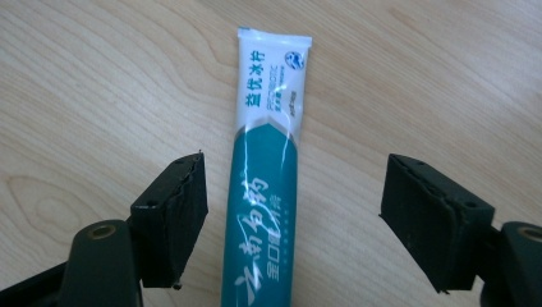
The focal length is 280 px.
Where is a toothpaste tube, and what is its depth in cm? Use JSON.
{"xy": [260, 219], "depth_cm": 12.7}
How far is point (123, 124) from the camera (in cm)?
15.5
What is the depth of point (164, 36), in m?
0.173
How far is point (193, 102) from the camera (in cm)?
16.3
